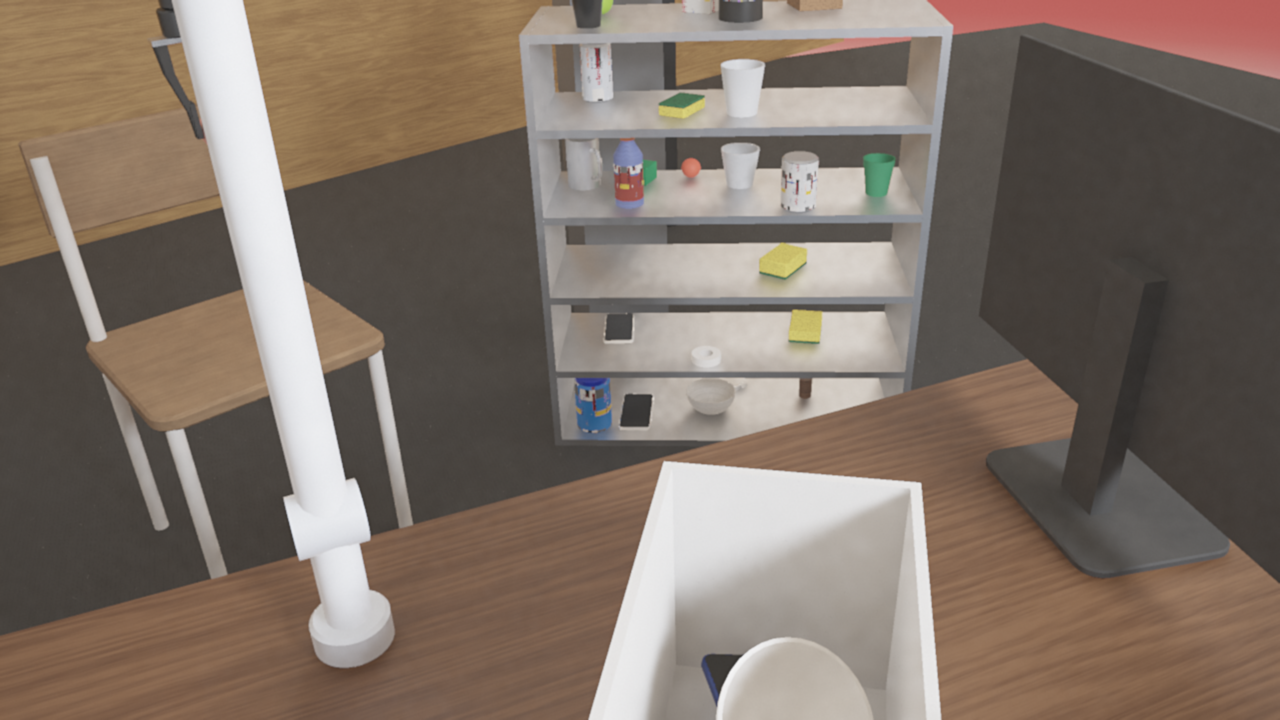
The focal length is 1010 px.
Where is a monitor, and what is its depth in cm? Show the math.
Position in the image: (1141, 314)
Edges: (1129, 73), (1129, 573)
Apparent size = 573 - 73 = 500 px
True size ~ 48.4 cm
Depth = focal length * true size / apparent size = 1010 * 48.4 / 500 = 97.8 cm
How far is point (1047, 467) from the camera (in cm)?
114.0
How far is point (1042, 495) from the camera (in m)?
1.09
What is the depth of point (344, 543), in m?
0.87
